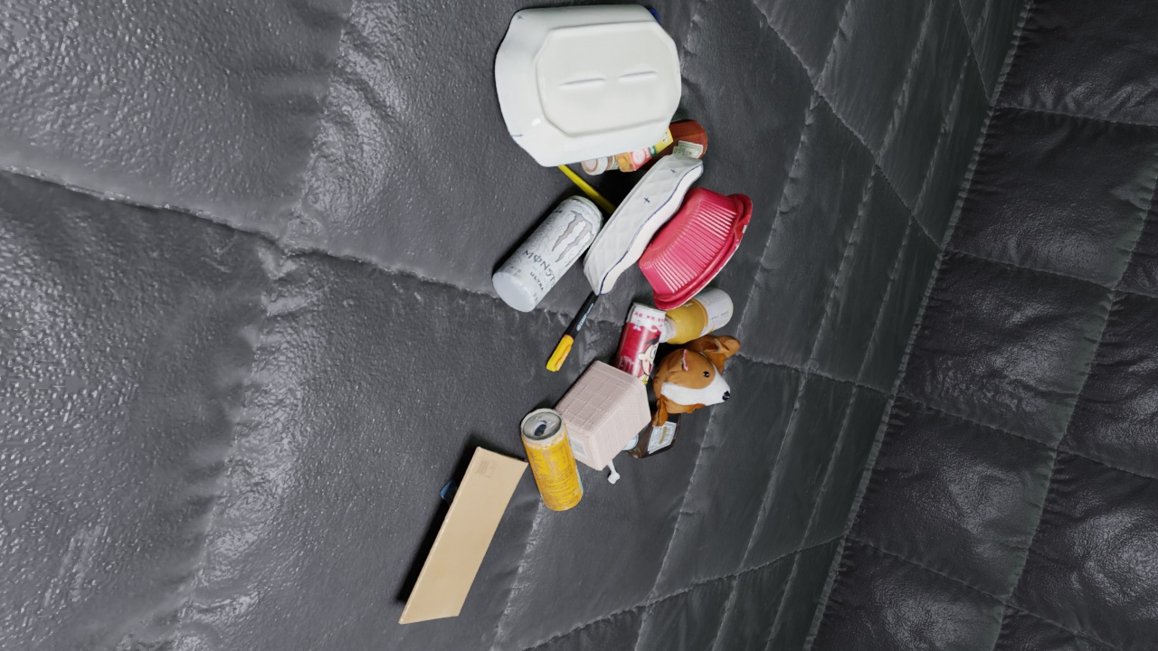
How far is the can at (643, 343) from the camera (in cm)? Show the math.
Edges: (650, 306), (631, 375)
Physical size ≈ 10.2 cm
Apparent size = √((650 − 631)² + (375 − 306)²) = 72 px
Focal length ≈ 830 px
Depth = focal length × physical size / apparent size = 830 × 10.2 / 72 = 117.6 cm
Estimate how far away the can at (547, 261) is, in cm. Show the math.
Edges: (594, 204), (504, 302)
Physical size ≈ 15.2 cm
Apparent size = √((594 − 504)² + (302 − 204)²) = 133 px
Depth = focal length × physical size / apparent size = 830 × 15.2 / 133 = 94.9 cm
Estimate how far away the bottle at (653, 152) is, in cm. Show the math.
Edges: (580, 163), (707, 135)
Physical size ≈ 16.3 cm
Apparent size = √((707 − 580)² + (163 − 135)²) = 130 px
Depth = focal length × physical size / apparent size = 830 × 16.3 / 130 = 104.1 cm
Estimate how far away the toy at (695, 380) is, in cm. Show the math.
Edges: (736, 339), (653, 426)
Physical size ≈ 18.5 cm
Apparent size = √((736 − 653)² + (426 − 339)²) = 120 px
Depth = focal length × physical size / apparent size = 830 × 18.5 / 120 = 128.0 cm
